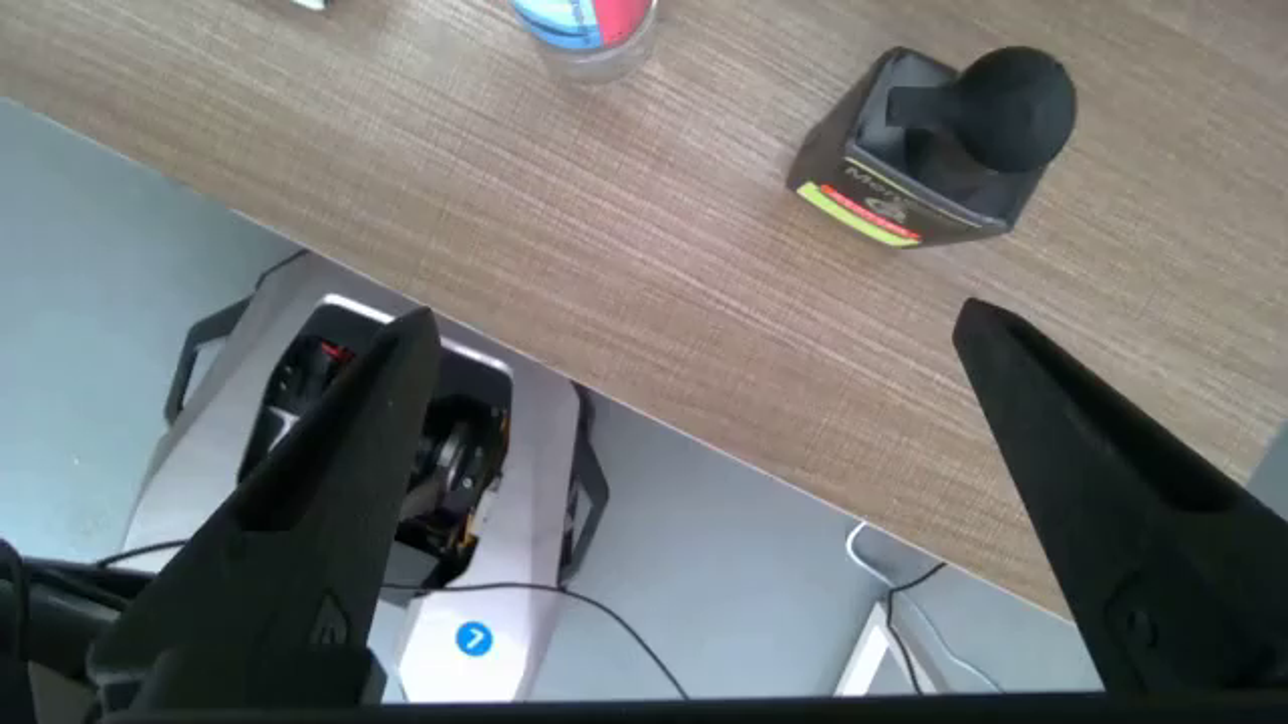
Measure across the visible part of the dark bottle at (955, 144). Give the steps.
Real span ≈ 6.3 cm
Opposite edges: (857, 83), (1031, 192)
Span in pixels = √((1031 − 857)² + (192 − 83)²) = 205 px
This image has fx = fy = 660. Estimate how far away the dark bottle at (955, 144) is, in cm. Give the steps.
Distance = focal length × real span ÷ span in pixels = 660 × 6.3 ÷ 205 = 20.3 cm
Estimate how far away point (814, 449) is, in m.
0.323
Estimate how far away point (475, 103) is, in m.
0.299
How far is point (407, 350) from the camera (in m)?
0.114
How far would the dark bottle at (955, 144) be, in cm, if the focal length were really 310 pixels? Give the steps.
Distance = focal length × real span ÷ span in pixels = 310 × 6.3 ÷ 205 = 9.5 cm
